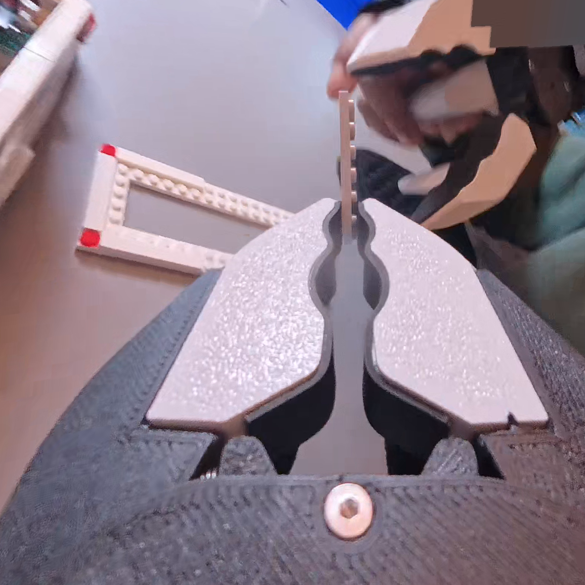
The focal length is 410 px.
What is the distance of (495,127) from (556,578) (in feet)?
0.588

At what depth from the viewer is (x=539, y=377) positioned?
2.67 inches

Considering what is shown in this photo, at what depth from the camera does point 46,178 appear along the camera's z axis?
0.202 metres

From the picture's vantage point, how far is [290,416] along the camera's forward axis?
0.074m

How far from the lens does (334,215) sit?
11.7 cm

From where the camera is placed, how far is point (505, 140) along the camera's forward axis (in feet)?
0.554

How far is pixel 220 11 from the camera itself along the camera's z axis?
1.232ft

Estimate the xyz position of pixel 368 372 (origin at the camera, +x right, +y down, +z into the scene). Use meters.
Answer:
(0.015, 0.014, 0.076)

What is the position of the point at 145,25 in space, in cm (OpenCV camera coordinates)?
(-10.7, -20.3, 29.8)

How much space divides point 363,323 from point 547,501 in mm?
235

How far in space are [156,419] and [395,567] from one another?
0.134ft

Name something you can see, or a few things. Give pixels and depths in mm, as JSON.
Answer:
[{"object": "flat grey studded plate", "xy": [346, 151], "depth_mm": 128}]

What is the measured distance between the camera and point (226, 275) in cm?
9.7

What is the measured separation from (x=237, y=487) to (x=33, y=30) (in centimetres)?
21.3

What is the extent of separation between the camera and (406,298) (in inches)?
3.37
